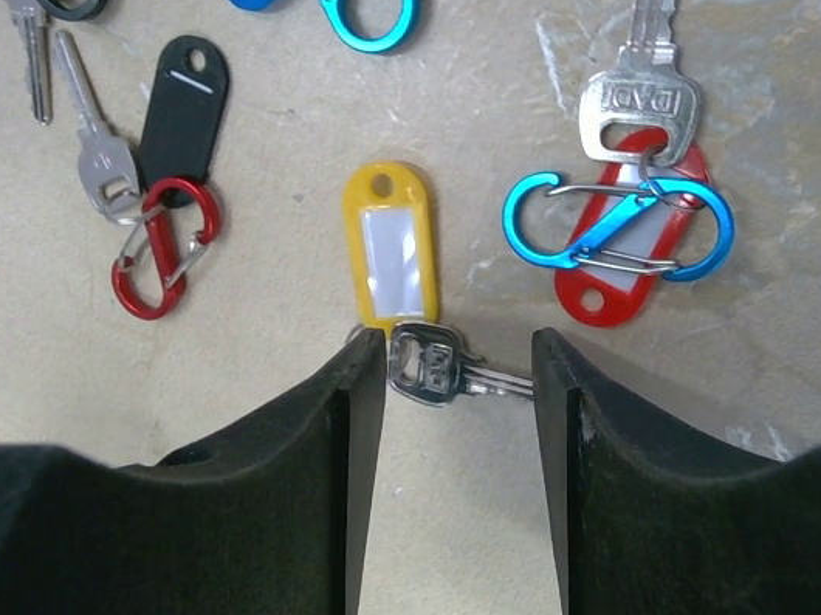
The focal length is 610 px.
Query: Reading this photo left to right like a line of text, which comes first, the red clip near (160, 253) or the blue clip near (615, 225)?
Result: the red clip
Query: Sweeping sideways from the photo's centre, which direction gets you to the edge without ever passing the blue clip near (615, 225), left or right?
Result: left
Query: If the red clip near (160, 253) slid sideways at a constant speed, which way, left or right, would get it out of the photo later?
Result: right
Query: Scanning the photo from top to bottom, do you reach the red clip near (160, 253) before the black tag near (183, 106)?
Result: no
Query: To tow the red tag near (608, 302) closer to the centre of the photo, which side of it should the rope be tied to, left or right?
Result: left
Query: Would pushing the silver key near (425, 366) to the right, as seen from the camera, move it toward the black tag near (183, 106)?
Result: no
